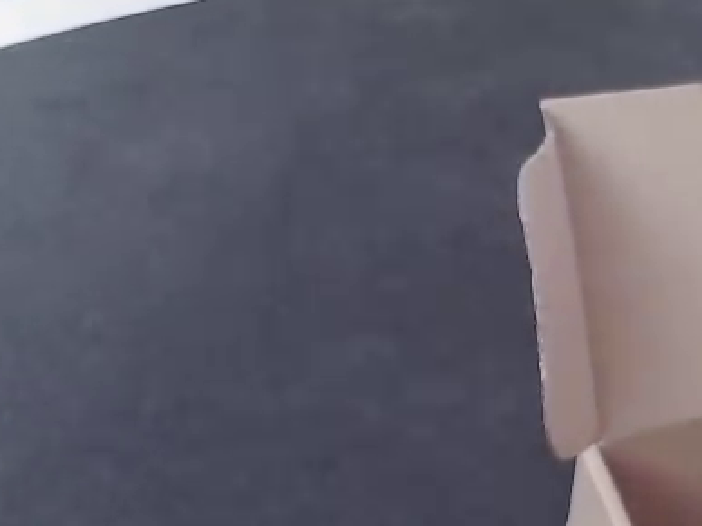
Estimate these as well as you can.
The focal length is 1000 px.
shallower of the cardboard box at 672,297 and point 507,335: The cardboard box at 672,297.
more distant: point 102,125 or point 532,320: Point 102,125.
closer to camera (point 277,356 vs point 102,203): Point 277,356.
point 131,44 z distance from camera: 81.0 centimetres.
point 156,22 distance from lens: 83.6 centimetres.
